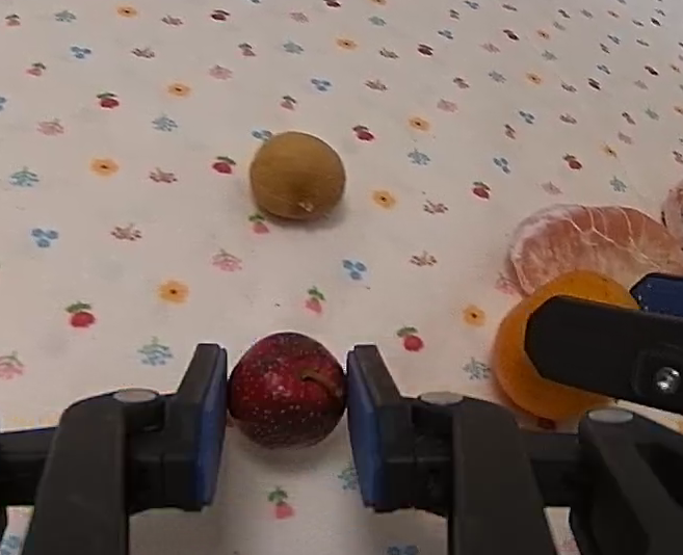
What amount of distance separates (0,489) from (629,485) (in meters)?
0.078

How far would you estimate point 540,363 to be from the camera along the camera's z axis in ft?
0.539

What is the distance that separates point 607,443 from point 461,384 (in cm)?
11.7

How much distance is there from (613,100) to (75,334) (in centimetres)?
26.9

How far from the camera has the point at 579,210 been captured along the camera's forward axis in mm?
241

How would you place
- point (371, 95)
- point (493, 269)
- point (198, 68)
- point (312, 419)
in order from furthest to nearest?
point (371, 95) > point (198, 68) > point (493, 269) > point (312, 419)

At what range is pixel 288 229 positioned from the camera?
23.0cm

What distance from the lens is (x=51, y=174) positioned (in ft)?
0.706

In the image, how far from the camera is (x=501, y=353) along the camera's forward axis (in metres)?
0.201

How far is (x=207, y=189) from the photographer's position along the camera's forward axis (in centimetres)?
23.0

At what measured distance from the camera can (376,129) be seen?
10.76 inches

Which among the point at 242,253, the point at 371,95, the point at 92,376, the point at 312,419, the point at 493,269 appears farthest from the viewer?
the point at 371,95

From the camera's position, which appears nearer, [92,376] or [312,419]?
[312,419]

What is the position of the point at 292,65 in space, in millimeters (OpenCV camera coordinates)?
(-18, -80, 285)

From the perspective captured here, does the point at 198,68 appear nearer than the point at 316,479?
No

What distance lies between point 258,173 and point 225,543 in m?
0.105

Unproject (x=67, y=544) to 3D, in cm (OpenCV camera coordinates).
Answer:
(-2.6, 2.7, 7.0)

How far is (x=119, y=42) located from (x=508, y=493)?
0.233 metres

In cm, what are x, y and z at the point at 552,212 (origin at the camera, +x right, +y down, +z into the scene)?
(6.7, -2.0, 24.0)

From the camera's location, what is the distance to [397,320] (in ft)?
0.722

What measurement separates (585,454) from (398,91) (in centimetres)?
21.7

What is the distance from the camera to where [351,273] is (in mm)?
226

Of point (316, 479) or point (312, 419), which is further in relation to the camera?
point (316, 479)
